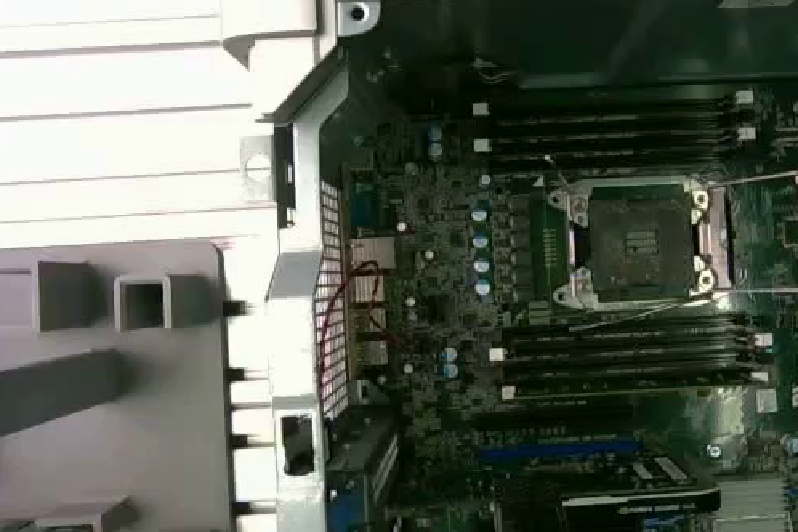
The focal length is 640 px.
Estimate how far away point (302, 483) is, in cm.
21.0
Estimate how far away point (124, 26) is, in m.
0.383
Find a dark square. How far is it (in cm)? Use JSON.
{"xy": [640, 226], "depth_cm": 36.3}
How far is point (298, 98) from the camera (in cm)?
22.2
